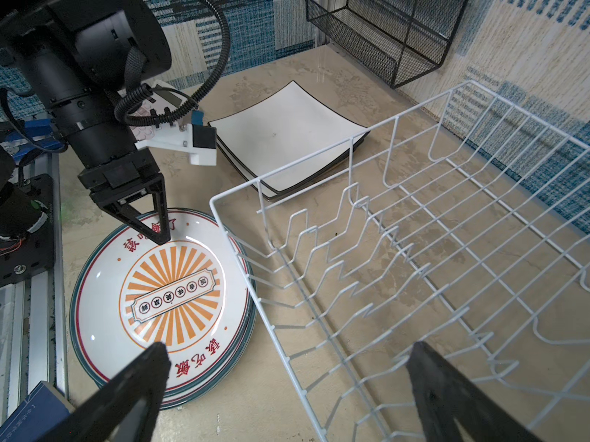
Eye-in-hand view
Q1. Depth of point (385, 268) from the viewer? (in inches) Reply in plain English.
A1. 14 inches from the camera.

Q2. How far away from the viewer does point (412, 311) sit? (in inches) Reply in plain English.
A2. Maybe 13 inches.

Q3. Estimate the distance that separates point (133, 372) and point (343, 131). (in inches) Reply in plain English.
A3. Just about 18 inches.

Q4. point (343, 131) or point (216, 304) nearer to camera
Reply in plain English.
A4. Point (216, 304) is in front.

Q5. Point (380, 160) is how far from point (216, 304)? (in inches) Reply in plain English.
A5. Close to 15 inches.

Q6. depth from camera for point (154, 291)
(in inches) Reply in plain English.
A6. It's about 13 inches away.

Q7. How distant is point (154, 291) from point (412, 311)? (in inches) Reply in plain English.
A7. Estimated: 13 inches.

